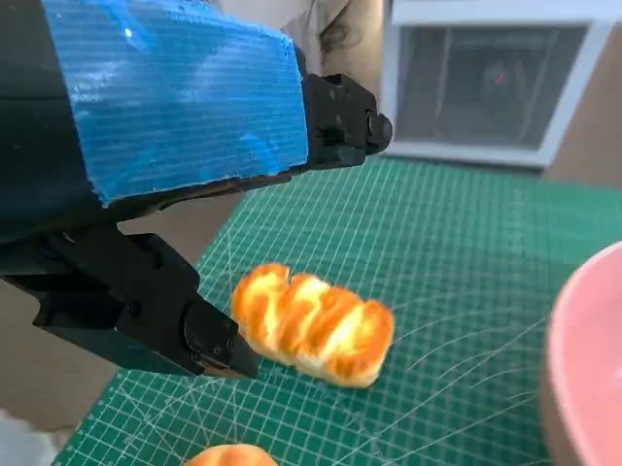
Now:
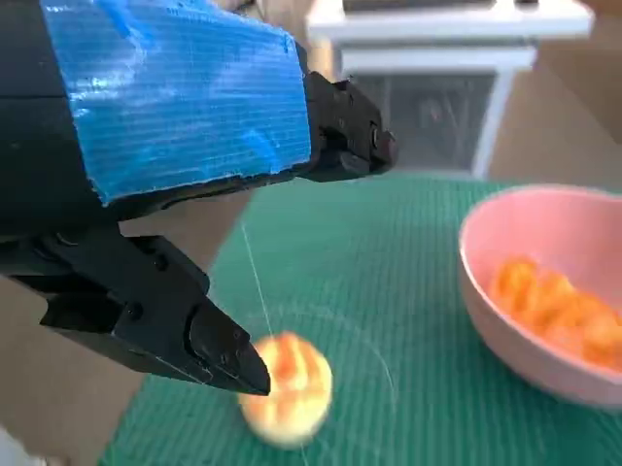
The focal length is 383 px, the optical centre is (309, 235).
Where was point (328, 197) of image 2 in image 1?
[349, 192]
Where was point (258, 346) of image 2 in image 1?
[197, 454]
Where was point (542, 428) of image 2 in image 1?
out of view
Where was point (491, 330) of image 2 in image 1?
out of view
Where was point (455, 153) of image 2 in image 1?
[522, 124]
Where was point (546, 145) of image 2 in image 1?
out of view
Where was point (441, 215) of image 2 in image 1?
[508, 230]
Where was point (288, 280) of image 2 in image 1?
hidden
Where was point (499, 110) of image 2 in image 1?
[586, 72]
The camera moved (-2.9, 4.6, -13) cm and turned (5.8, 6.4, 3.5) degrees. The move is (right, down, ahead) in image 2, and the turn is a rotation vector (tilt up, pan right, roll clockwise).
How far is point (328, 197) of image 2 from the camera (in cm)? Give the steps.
In image 1: (349, 192)
Lens distortion: small
Corrected for the turn = (349, 192) rotated by (-5.8, -6.4, -3.5) degrees = (304, 230)
Disparity in y = 230 - 197 = 33 px
Pixels from centre = 230 - 235 = -5 px
Depth = (focal length * move down - pixels from centre * move ahead) / disparity = (383 * 4.6 - (-5) * (-13)) / 33 = (1761.8 - 65) / 33 = 1696.8 / 33 = 51.4 cm
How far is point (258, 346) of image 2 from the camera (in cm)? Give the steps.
In image 1: (197, 454)
Lens distortion: small
Corrected for the turn = (197, 454) rotated by (-5.8, -6.4, -3.5) degrees = (156, 528)
Disparity in y = 528 - 346 = 182 px
Pixels from centre = 528 - 235 = 293 px
Depth = (focal length * move down - pixels from centre * move ahead) / disparity = (383 * 4.6 - 293 * (-13)) / 182 = (1761.8 - (-3809)) / 182 = 5570.8 / 182 = 30.6 cm
